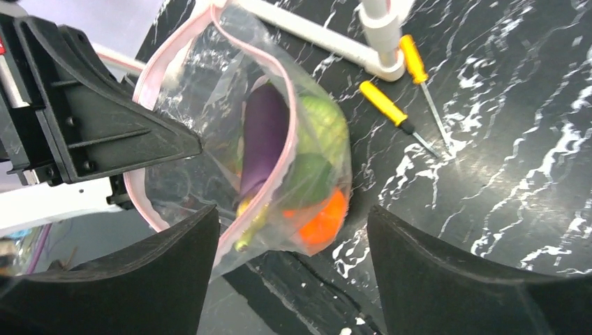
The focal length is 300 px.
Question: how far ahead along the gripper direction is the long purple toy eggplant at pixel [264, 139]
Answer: 3.8 in

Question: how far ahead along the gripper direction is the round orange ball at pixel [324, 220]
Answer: 3.2 in

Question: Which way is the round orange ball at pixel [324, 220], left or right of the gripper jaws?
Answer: right

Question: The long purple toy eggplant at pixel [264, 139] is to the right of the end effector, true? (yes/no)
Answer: no

